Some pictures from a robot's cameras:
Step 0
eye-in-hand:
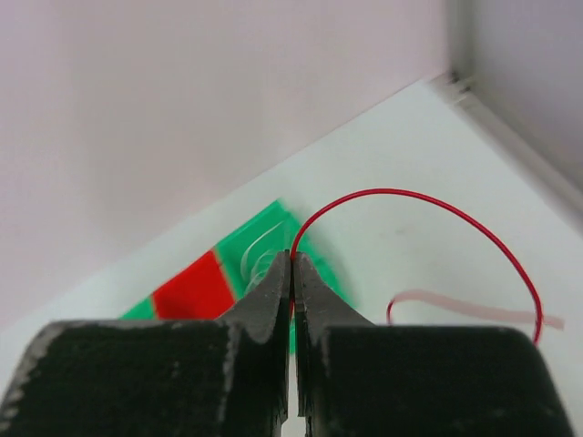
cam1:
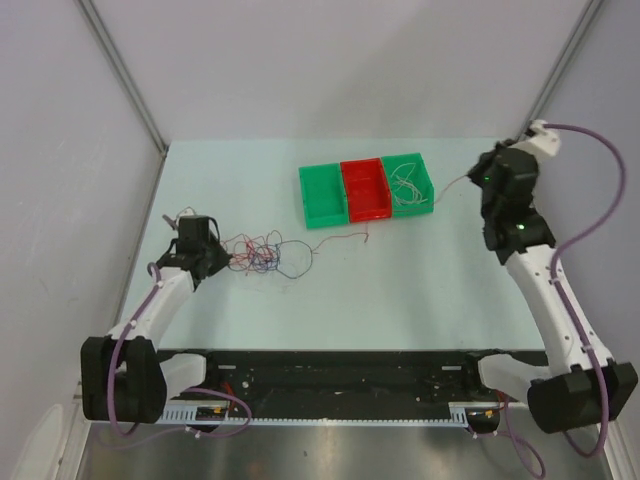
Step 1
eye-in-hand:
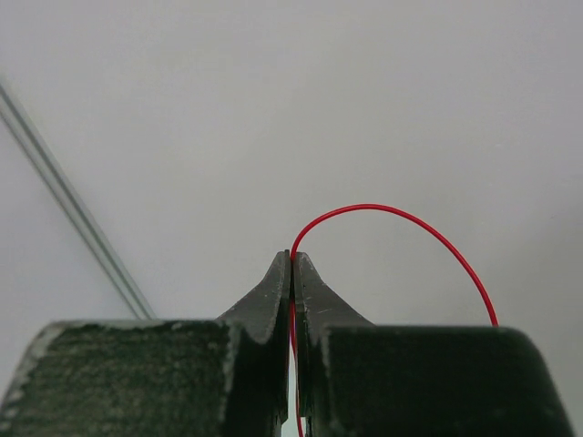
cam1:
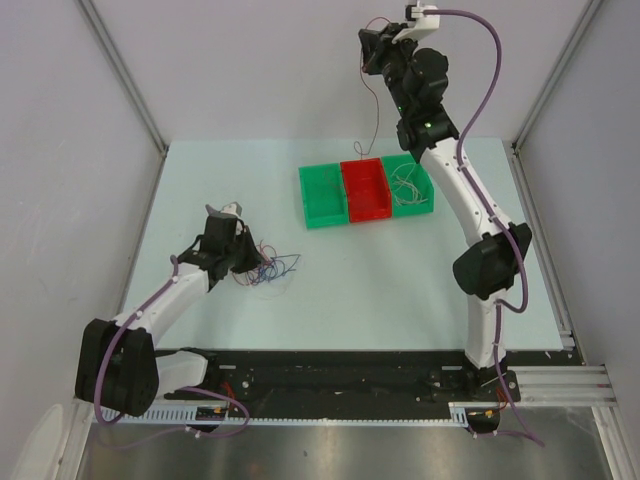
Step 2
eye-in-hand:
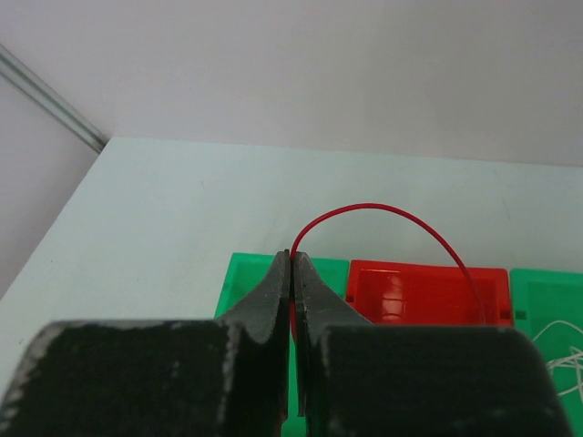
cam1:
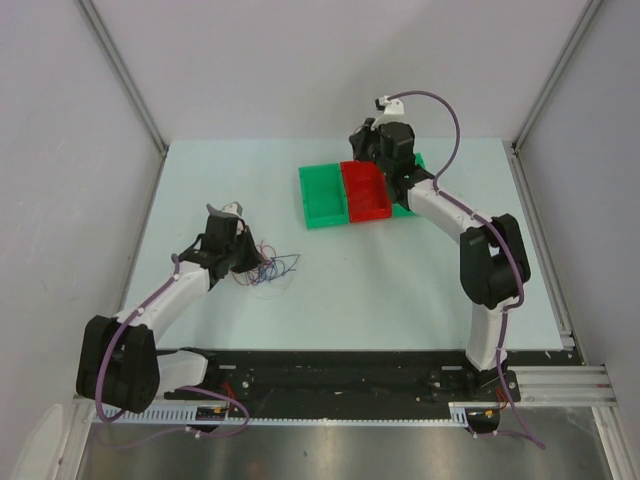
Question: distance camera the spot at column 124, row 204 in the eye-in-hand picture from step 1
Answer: Roughly 60.6 centimetres.

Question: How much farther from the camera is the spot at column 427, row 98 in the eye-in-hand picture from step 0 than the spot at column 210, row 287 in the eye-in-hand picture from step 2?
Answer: 14.5 centimetres.

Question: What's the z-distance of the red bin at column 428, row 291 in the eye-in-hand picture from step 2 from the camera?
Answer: Roughly 29.6 centimetres.

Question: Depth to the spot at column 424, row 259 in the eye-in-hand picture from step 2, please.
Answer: Roughly 36.6 centimetres.

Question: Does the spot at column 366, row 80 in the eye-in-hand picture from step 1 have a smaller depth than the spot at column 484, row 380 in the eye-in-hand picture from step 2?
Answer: No.

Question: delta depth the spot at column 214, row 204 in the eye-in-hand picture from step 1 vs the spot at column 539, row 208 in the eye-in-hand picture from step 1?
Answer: Roughly 19.7 centimetres.

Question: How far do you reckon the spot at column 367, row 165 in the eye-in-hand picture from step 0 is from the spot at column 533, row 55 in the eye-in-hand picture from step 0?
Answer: Roughly 25.8 centimetres.

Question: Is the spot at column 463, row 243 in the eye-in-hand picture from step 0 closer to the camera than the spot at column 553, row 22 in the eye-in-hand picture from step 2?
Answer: No.

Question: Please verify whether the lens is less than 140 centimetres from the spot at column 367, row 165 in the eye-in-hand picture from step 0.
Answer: Yes.

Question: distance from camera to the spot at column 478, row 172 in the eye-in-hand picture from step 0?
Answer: Roughly 48.9 centimetres.

